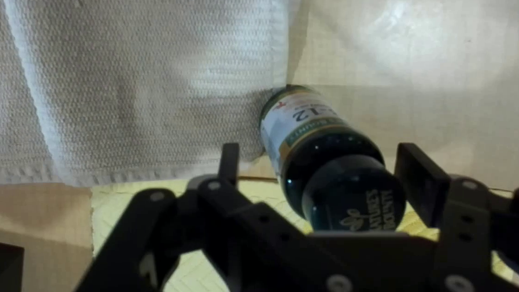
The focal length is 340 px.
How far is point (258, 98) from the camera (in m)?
0.225
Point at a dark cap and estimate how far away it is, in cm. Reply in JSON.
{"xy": [354, 193], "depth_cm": 13.5}
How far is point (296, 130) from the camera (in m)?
0.169
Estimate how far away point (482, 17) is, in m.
0.220
